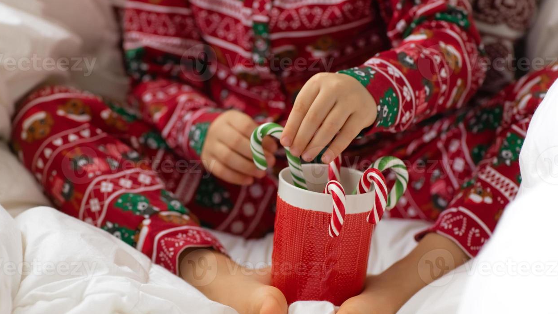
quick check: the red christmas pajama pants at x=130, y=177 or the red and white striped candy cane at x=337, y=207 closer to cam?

red and white striped candy cane

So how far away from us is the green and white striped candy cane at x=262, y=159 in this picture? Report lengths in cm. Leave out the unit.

86.1

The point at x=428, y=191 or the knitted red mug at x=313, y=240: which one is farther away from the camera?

point at x=428, y=191

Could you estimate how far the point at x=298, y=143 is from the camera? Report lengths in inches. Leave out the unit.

32.0

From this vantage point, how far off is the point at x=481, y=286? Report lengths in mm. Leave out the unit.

677

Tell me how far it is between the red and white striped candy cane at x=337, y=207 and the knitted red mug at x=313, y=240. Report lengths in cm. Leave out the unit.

4.7

